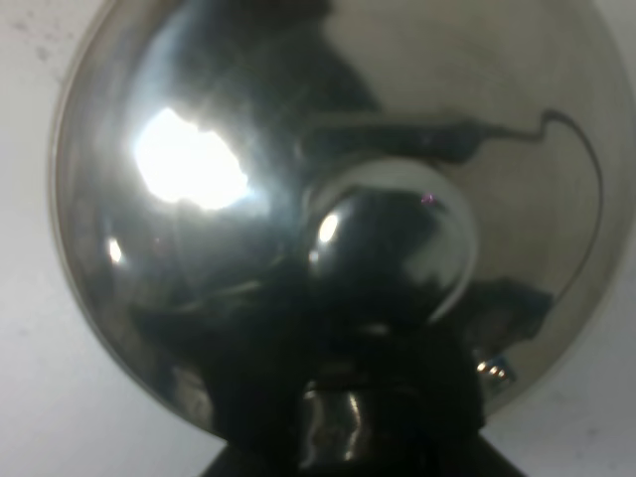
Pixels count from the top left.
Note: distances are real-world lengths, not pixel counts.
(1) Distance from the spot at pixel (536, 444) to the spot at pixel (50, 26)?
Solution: 19.3 cm
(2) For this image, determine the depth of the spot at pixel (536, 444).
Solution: 18.8 cm
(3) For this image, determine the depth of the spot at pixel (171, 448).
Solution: 18.8 cm
